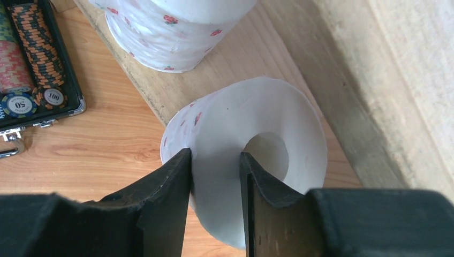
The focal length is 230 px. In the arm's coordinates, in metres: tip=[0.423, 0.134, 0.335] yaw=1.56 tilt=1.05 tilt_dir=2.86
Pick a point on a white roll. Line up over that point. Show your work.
White roll: pixel (256, 118)
Going straight down, the gripper lands at: (215, 154)
Gap right in the image ≈ 0.015 m
Gap up in the image ≈ 0.021 m
Image right, in the arm's axes = (cos(yaw), sin(yaw)) = (cos(1.56), sin(1.56)) = (0.011, 1.000)
Image up, in the arm's axes = (-sin(yaw), cos(yaw)) = (-1.000, 0.011)
Move = gap right × image right + gap up × image up = 0.015 × (0.011, 1.000) + 0.021 × (-1.000, 0.011) = (-0.021, 0.015) m
Target = tip + move = (0.423, 0.134) + (-0.021, 0.015) = (0.402, 0.149) m
Distance to move = √((-0.021)² + 0.015²) = 0.026 m
Lined up before moving (within 0.02 m)? 0.026 ≥ 0.02, so no
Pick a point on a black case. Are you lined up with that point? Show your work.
Black case: pixel (44, 117)
Going straight down, the gripper lands at: (215, 154)
Gap right in the image ≈ -0.166 m
Gap up in the image ≈ 0.055 m
Image right, in the arm's axes = (cos(yaw), sin(yaw)) = (cos(1.56), sin(1.56)) = (0.011, 1.000)
Image up, in the arm's axes = (-sin(yaw), cos(yaw)) = (-1.000, 0.011)
Move = gap right × image right + gap up × image up = -0.166 × (0.011, 1.000) + 0.055 × (-1.000, 0.011) = (-0.057, -0.165) m
Target = tip + move = (0.423, 0.134) + (-0.057, -0.165) = (0.366, -0.031) m
Distance to move = √((-0.057)² + (-0.165)²) = 0.175 m
Lined up (within 0.02 m)? 0.175 ≥ 0.02, so no
